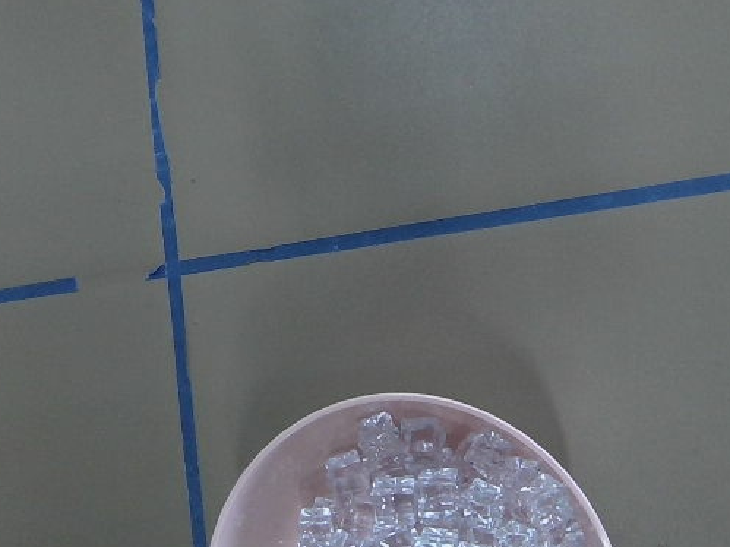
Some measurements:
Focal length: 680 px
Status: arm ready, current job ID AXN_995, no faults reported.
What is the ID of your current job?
My current job ID is AXN_995.
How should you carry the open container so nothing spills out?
Keep it level and move slowly
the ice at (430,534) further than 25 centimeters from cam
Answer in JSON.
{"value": true}
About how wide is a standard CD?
About 12 centimetres
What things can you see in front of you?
Pink bowl, clear cubes, blue tape
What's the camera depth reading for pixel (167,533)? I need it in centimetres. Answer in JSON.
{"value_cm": 46}
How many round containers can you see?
One
